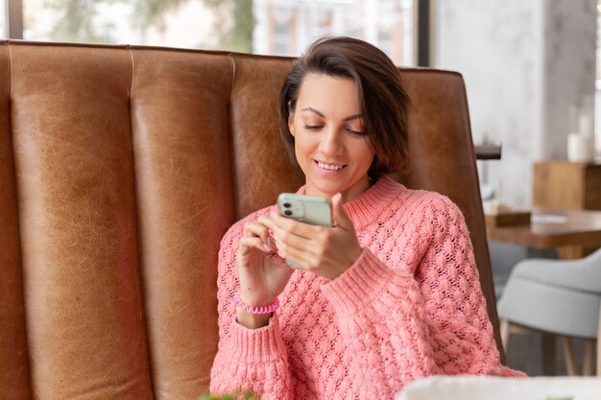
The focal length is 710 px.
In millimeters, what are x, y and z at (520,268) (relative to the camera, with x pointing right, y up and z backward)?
(834, -258, -2688)

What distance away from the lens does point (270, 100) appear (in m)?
1.42

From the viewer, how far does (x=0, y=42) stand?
1224mm

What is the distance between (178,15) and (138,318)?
2.74 m

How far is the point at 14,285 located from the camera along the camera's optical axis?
3.96ft

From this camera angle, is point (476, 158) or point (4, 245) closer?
point (4, 245)

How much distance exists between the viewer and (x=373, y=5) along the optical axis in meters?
4.47

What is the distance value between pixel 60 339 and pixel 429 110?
0.88 metres

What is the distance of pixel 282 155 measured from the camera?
1422 millimetres

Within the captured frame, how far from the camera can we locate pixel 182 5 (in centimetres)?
374

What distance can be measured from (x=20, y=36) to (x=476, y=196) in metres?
1.87

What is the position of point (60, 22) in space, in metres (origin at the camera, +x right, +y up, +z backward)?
(-1.13, 0.84, -3.34)

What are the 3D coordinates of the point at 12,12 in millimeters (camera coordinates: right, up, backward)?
(-1063, 690, -2617)

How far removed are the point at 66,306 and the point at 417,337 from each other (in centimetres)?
60

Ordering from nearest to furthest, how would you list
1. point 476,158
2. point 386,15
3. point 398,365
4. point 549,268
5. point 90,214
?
point 398,365 → point 90,214 → point 476,158 → point 549,268 → point 386,15

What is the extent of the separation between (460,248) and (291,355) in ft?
1.20

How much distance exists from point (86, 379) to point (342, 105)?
0.65m

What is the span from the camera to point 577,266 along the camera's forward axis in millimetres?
2510

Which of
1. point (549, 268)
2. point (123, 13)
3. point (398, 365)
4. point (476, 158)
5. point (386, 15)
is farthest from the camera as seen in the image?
point (386, 15)

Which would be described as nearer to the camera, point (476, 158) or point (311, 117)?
point (311, 117)

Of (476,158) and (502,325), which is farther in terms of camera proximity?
(502,325)

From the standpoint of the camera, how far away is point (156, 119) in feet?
4.35

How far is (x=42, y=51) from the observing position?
49.1 inches
